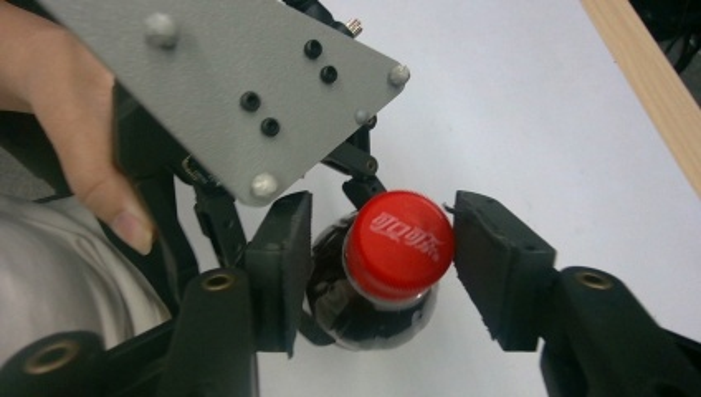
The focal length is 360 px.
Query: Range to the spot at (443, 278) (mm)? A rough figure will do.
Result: 307
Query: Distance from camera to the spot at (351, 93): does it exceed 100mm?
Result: No
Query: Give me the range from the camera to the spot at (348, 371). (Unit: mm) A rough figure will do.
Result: 275
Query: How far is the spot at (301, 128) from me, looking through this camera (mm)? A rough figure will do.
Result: 75
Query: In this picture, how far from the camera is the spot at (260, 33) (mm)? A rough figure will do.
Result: 69
